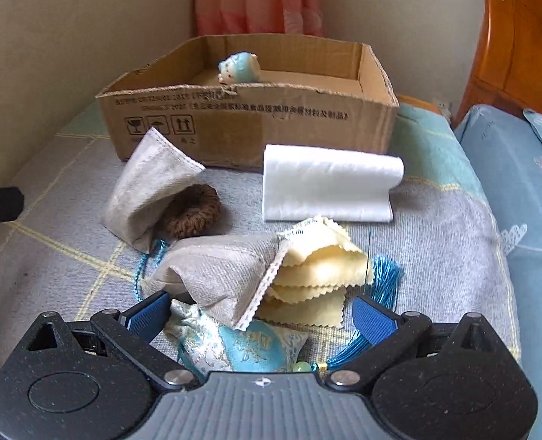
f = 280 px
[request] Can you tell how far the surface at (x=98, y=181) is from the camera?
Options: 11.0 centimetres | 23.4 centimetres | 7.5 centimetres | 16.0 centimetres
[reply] 23.4 centimetres
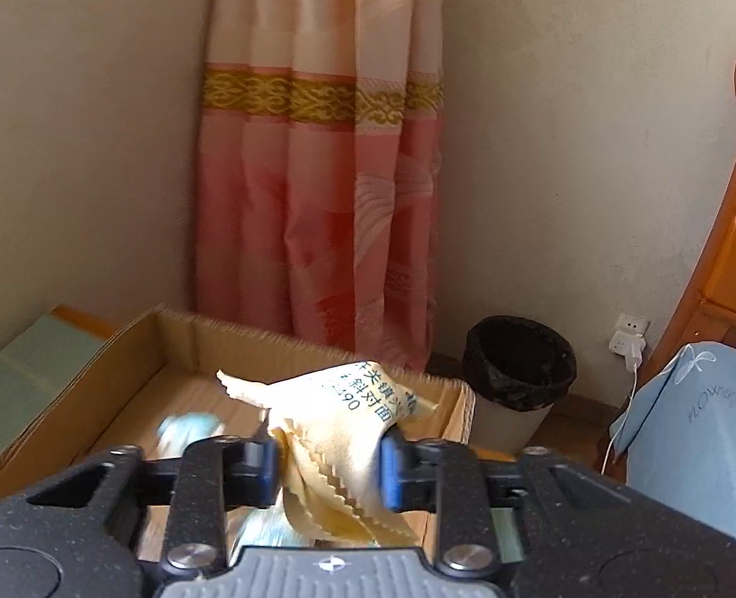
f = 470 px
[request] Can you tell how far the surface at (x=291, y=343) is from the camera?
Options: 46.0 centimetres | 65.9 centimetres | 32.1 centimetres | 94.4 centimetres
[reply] 32.1 centimetres
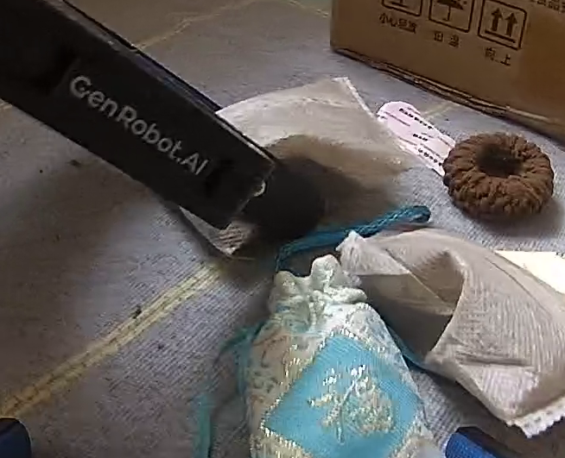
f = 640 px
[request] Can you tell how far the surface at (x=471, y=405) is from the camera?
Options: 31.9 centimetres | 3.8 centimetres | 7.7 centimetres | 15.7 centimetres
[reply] 15.7 centimetres
